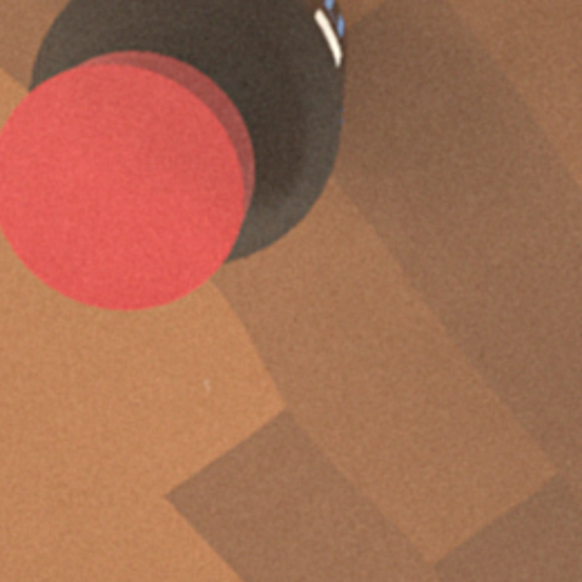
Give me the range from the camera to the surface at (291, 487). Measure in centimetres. 31.5 cm
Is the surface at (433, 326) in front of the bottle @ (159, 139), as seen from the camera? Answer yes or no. no
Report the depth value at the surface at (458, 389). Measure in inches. 11.8 in
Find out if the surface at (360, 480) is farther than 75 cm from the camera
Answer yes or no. no
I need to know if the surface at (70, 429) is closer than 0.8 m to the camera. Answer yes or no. yes
